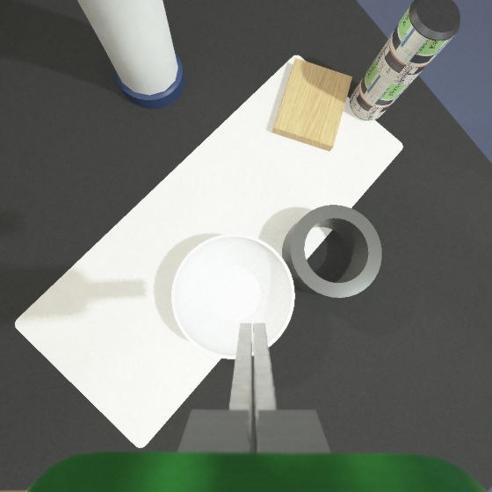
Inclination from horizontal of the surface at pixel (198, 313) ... 41 deg
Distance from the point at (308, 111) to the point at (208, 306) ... 29.8 centimeters
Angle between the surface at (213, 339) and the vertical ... 38 deg
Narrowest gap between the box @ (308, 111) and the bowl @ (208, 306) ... 16.3 centimeters
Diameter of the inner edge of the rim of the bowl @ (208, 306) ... 13.2 centimeters
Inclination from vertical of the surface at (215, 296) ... 90 deg
